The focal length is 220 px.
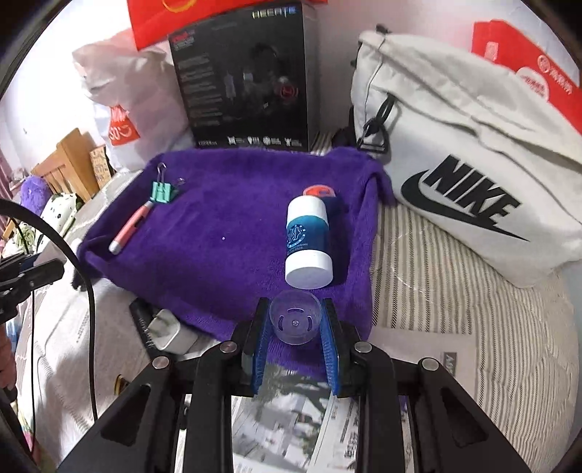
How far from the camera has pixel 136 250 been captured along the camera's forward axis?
219mm

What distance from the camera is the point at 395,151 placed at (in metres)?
0.19

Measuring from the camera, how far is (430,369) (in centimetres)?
6.0

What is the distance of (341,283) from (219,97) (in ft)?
1.02

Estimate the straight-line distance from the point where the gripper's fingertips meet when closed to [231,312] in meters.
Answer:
0.07

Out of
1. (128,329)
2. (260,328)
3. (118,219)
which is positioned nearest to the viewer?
(260,328)

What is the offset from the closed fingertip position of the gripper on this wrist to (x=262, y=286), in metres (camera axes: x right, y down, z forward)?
(-0.028, -0.005, 0.054)

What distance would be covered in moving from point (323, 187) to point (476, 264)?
7.48 inches

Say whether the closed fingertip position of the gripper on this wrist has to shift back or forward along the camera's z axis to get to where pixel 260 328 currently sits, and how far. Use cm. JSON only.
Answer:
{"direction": "back", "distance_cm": 3.8}

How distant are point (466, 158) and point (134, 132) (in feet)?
1.46

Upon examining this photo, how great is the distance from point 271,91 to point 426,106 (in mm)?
201

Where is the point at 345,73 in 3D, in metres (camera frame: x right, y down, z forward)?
(0.080, -0.283, 0.276)

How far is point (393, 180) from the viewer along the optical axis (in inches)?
8.42

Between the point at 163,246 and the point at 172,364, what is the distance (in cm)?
18.9

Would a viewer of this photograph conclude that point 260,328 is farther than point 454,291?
No

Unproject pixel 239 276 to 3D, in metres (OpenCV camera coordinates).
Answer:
(-0.049, 0.025, 0.191)

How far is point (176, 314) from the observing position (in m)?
0.14

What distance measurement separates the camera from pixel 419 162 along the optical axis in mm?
176

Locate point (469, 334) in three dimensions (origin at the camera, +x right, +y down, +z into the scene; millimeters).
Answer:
(152, 76, 142)

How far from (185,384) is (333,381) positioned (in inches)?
2.13

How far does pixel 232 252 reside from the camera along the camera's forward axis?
20.6 cm

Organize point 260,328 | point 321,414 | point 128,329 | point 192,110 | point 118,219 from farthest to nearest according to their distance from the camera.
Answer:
point 192,110 → point 118,219 → point 128,329 → point 321,414 → point 260,328

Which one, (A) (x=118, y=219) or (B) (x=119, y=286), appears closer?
(B) (x=119, y=286)

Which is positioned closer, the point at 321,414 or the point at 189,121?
the point at 321,414

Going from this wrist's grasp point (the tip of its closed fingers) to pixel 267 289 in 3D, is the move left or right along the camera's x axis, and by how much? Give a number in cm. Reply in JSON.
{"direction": "left", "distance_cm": 2.4}

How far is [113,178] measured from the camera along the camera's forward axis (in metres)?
0.36

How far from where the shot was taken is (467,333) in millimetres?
143
